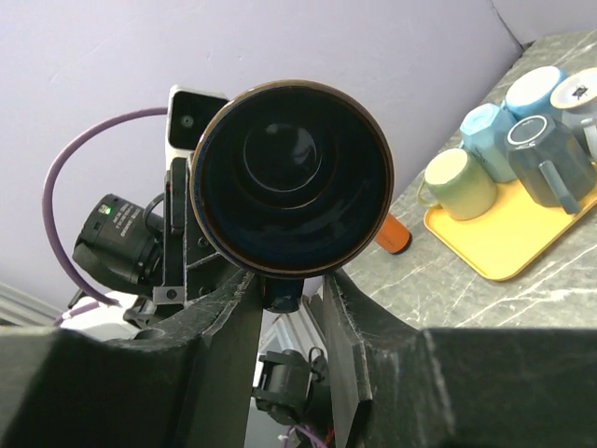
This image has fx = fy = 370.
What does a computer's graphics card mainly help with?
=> Rendering images and video
Out of pixel <232, 432> and the handle at <281, 291>, which one is the farther away?
=> handle at <281, 291>
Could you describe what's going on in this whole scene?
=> Black gripper fingers hold a dark mug up close to the camera, with its open top facing the lens. Behind it, a marbled grey counter holds a yellow tray with several mugs in green, blue and grey tones, and an orange object lies nearby. Robotic hardware with cables is visible on the left against a pale wall.
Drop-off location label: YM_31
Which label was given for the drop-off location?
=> The drop-off location label is YM_31.
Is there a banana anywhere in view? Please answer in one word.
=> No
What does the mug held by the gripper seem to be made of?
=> It seems to be made of glazed ceramic.
